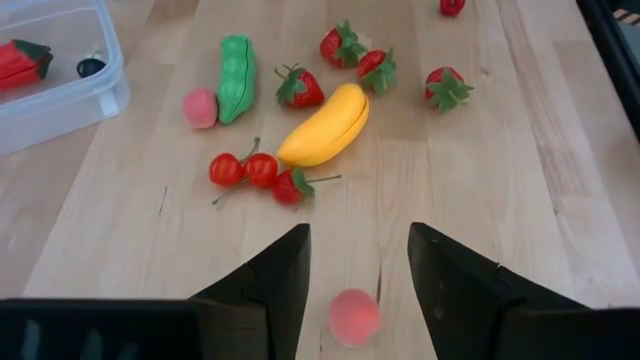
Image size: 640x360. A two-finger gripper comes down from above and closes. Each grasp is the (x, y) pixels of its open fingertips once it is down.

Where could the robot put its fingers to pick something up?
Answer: [[209, 82], [268, 100]]

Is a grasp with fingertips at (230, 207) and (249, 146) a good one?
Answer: Yes

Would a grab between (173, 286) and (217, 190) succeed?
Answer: No

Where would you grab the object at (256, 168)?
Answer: [[246, 206], [265, 145]]

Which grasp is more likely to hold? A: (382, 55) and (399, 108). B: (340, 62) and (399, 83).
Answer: A

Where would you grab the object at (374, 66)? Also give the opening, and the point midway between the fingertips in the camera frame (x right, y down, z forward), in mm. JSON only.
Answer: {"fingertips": [[344, 74], [405, 87]], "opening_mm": 57, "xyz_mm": [47, -93, 293]}

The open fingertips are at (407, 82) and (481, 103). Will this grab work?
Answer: Yes

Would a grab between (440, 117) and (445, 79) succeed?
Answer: Yes

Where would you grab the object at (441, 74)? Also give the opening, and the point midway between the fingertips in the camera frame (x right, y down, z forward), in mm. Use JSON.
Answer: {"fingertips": [[404, 87], [482, 107]], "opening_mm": 70, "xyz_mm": [106, -76, 285]}

